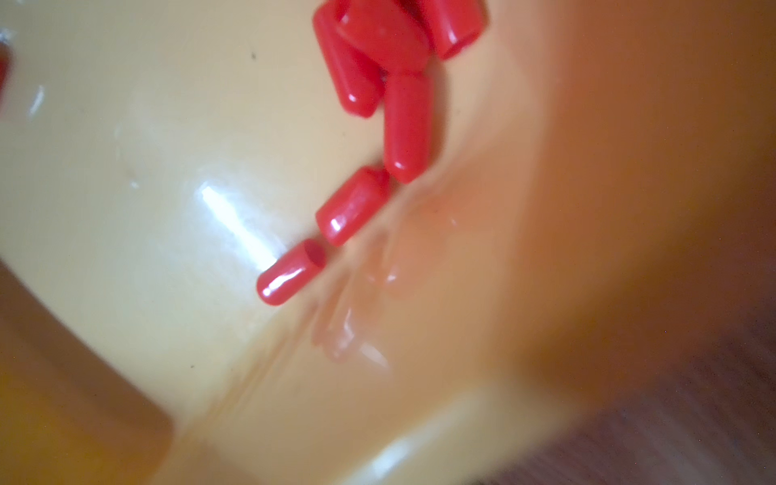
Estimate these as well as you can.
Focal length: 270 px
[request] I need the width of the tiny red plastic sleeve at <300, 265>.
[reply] 1.1 centimetres
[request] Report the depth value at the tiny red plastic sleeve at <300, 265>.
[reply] 8.4 centimetres
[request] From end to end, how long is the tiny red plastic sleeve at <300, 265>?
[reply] 2.5 centimetres
